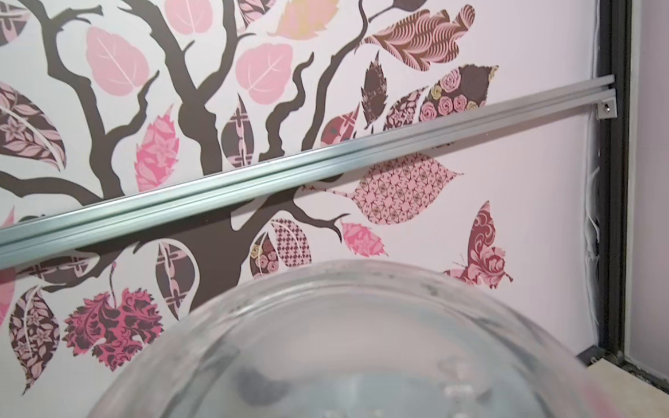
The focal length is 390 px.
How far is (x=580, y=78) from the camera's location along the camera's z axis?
588 mm

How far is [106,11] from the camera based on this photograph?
347 mm

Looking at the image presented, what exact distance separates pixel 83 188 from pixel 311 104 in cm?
24.0

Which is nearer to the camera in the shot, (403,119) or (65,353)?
(65,353)

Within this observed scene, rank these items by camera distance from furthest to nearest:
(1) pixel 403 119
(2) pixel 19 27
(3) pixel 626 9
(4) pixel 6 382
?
1. (3) pixel 626 9
2. (1) pixel 403 119
3. (4) pixel 6 382
4. (2) pixel 19 27

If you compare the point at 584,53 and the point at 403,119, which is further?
the point at 584,53

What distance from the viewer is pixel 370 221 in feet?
1.647

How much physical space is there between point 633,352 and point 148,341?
794mm

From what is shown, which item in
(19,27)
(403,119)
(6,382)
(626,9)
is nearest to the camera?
(19,27)

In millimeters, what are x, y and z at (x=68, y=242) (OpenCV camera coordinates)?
(-230, 27, 342)

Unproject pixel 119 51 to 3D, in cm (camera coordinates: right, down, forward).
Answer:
(-19.6, -13.5, 35.7)

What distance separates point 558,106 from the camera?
0.527 meters

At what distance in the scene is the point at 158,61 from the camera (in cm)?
37.1

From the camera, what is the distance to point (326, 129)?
0.452m

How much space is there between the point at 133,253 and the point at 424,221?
36.0 cm

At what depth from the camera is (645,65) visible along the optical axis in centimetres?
55.5

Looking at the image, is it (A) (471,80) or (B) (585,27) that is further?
(B) (585,27)

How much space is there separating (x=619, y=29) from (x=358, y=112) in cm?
42.5

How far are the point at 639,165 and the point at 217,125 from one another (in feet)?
2.109

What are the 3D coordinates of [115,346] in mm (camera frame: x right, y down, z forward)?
(-227, 133, 407)

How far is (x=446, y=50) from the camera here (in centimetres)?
49.1

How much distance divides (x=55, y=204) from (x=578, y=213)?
2.436ft

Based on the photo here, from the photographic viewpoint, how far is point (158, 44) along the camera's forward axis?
36.8 centimetres
